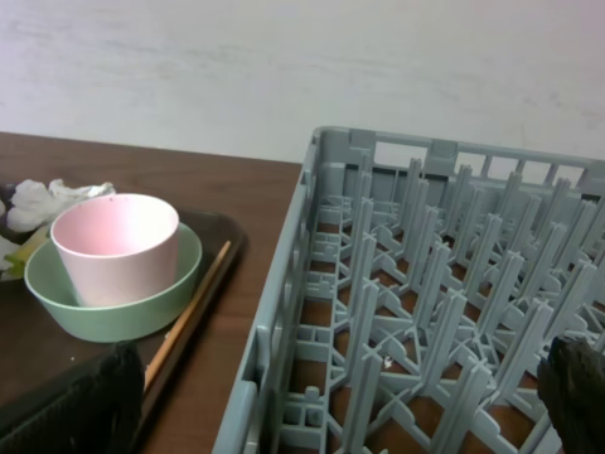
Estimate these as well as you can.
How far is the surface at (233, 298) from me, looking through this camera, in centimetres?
It's 35.3 centimetres away.

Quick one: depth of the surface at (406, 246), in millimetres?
Its depth is about 414 millimetres.

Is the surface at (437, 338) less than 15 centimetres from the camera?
No

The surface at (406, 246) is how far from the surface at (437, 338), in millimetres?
They're about 170 millimetres apart.

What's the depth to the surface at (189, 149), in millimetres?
Depth: 626 millimetres.

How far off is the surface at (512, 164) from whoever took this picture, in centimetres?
Its depth is about 47.6 centimetres.

